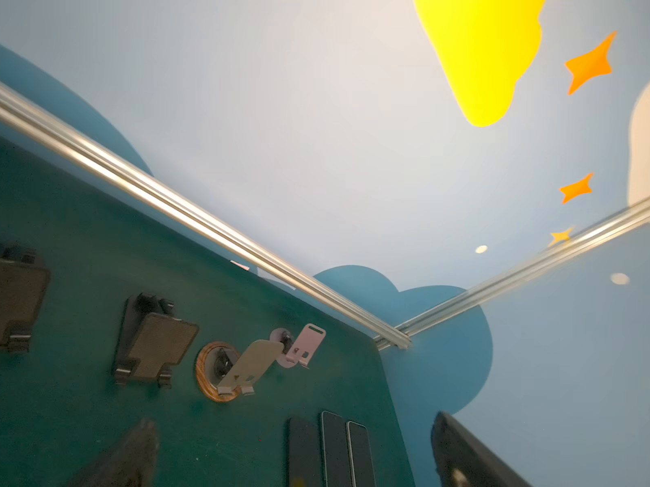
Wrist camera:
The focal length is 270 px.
Q1. Please report the distance between the lens and the point at (213, 451). Give it in centimetres. Leave out the unit.
A1. 34.4

Q2. Give the 3D distance separating the point at (57, 428) and the point at (213, 451). Give it in centimetres. Leave out the unit.
A2. 18.7

Q3. How far does the point at (525, 165) lie from the point of view of this shot, in centimetres? Leave out the unit.
A3. 57.5

Q4. I want to know how far the point at (611, 184) is from the camera. Give it in centimetres. Leave out the unit.
A4. 65.1

Q5. What's the as-the-crow-flies distance from the point at (511, 281) to the point at (525, 165), in centimetres? Leave out the unit.
A5. 34.9

